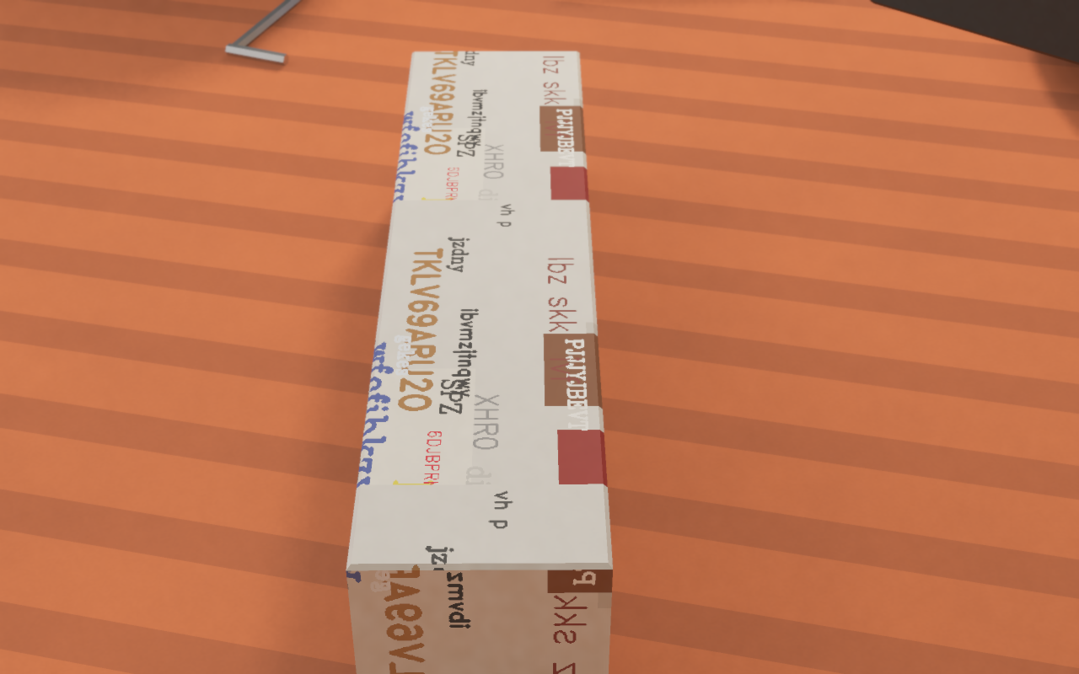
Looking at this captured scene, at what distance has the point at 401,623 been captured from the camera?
26.8 centimetres

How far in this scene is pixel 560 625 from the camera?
0.880 ft

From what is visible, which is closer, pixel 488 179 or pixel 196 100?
pixel 488 179

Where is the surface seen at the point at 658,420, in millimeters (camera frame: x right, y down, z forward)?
(27, 19, 349)

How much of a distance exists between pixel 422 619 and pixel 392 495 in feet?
0.074

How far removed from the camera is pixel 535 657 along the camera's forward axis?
0.896ft

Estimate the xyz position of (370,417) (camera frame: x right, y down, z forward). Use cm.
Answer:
(-3.2, 1.5, 29.1)

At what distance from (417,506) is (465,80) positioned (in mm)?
161

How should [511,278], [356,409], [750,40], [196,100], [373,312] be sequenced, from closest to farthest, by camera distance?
[511,278] → [356,409] → [373,312] → [196,100] → [750,40]

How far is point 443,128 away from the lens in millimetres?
380

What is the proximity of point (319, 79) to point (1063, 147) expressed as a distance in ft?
0.737

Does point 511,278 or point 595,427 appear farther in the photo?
point 511,278

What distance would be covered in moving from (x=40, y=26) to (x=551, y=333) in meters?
0.279

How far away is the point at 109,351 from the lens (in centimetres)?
36.9

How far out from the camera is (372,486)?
0.276 meters

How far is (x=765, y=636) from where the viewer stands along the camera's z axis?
297mm

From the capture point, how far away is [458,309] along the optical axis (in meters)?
0.319

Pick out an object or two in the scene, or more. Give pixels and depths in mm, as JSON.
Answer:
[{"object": "box", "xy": [485, 387], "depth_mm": 298}]
